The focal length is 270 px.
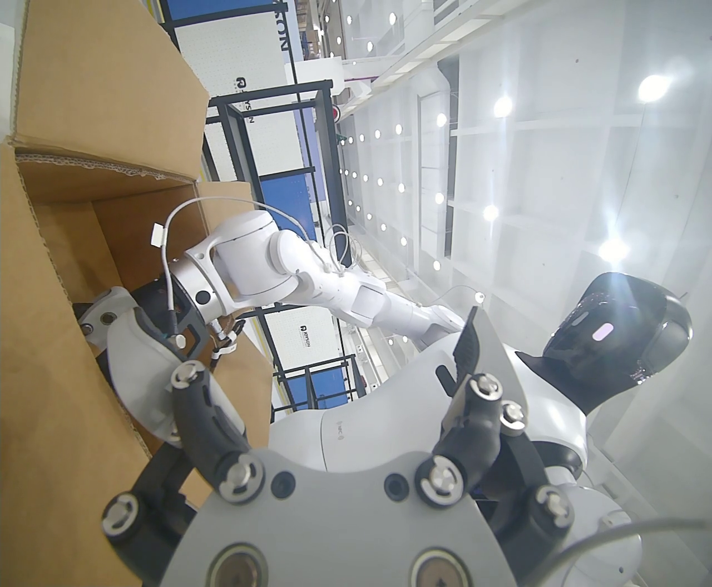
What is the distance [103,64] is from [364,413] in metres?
0.573

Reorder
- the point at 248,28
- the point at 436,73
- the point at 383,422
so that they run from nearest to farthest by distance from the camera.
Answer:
1. the point at 383,422
2. the point at 248,28
3. the point at 436,73

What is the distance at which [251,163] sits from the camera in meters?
1.158

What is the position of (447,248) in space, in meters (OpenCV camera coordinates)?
(2.681, -1.247, 6.593)

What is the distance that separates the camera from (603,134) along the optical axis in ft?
10.995

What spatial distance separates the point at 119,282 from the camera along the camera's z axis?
0.408 m

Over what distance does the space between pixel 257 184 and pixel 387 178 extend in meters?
7.383

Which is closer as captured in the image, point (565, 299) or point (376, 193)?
point (565, 299)

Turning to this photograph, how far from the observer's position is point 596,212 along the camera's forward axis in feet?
12.413

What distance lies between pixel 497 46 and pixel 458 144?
169.9cm

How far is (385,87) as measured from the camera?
6850 mm

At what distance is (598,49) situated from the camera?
119.15 inches

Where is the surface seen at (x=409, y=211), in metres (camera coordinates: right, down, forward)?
(1.928, -2.414, 7.321)

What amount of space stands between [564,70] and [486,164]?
5.719 ft

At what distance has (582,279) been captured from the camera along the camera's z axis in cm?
396.7

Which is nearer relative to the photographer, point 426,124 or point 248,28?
point 248,28

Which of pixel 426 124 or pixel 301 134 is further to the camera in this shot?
pixel 426 124

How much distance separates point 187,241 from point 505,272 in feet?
19.303

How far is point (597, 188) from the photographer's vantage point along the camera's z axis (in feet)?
11.977

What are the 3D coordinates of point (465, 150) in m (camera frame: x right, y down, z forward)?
(2.600, -3.080, 5.382)

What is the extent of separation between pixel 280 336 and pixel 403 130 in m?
6.313

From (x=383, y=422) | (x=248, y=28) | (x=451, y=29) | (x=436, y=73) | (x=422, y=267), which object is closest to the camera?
(x=383, y=422)

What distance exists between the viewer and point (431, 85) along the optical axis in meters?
5.713
